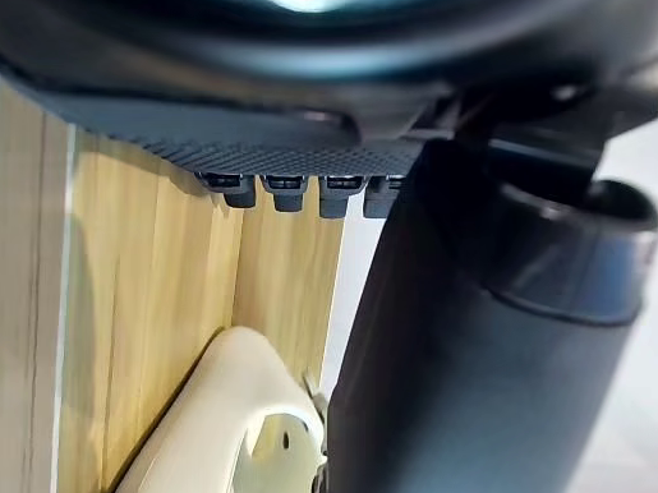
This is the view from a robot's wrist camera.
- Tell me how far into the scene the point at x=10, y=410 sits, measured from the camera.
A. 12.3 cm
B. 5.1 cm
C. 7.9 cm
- C
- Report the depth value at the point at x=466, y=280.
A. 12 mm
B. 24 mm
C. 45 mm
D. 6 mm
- C
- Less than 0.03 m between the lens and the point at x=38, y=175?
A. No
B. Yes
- A
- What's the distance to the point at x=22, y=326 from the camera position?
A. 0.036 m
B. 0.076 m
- B
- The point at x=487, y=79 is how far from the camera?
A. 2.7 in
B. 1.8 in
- B
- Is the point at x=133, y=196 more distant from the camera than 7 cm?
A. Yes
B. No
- A
